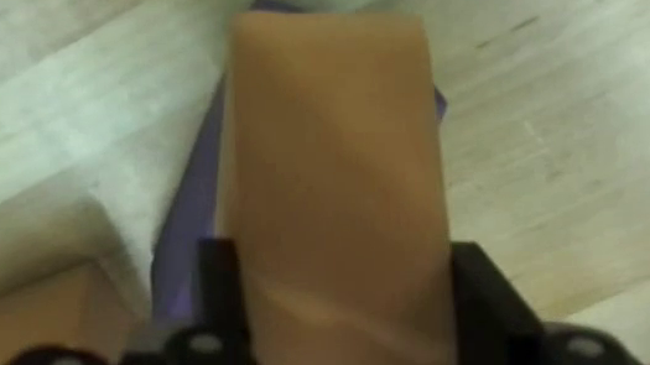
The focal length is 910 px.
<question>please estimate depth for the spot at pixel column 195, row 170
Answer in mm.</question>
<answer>Maybe 221 millimeters.</answer>
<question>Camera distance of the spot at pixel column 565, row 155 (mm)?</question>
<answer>240 millimeters from the camera.</answer>
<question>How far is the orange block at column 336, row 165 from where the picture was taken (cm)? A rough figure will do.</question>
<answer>16 centimeters.</answer>
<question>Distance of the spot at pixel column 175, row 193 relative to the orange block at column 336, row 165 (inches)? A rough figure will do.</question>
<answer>Close to 3 inches.</answer>
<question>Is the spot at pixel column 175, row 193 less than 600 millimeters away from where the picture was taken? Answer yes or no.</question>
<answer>Yes.</answer>
